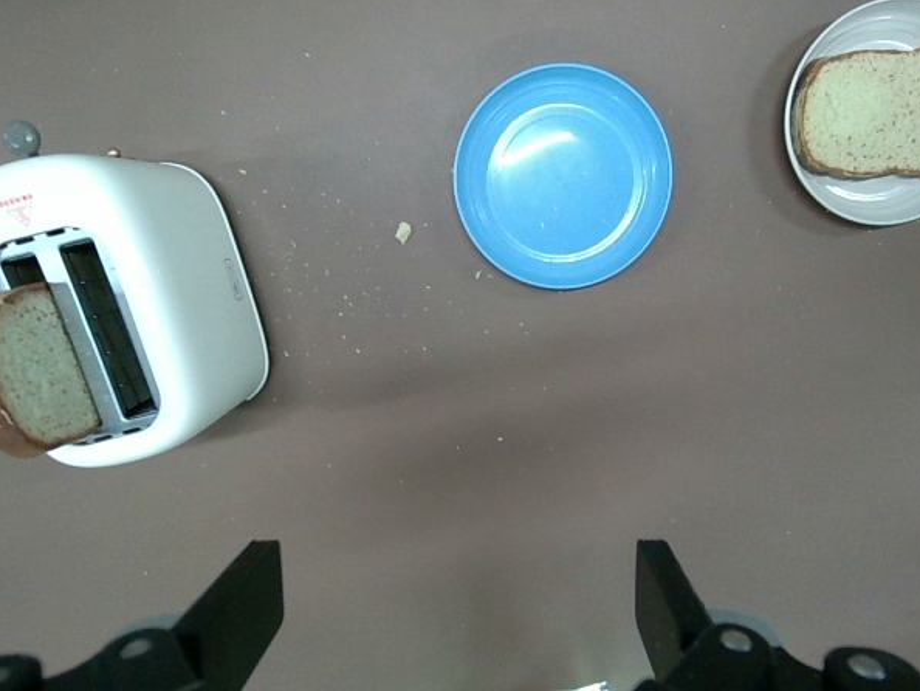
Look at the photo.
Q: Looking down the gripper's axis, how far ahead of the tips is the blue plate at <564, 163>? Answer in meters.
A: 0.406 m from the fingertips.
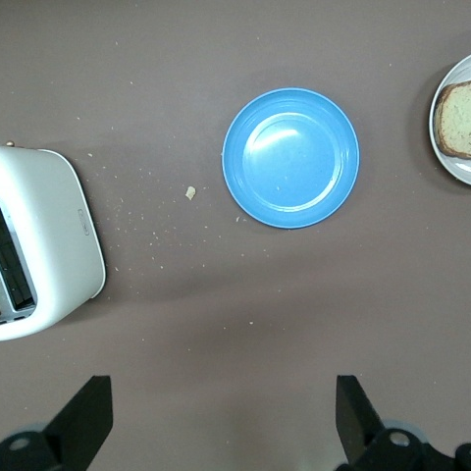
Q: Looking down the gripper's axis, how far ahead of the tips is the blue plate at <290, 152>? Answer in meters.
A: 0.412 m from the fingertips.
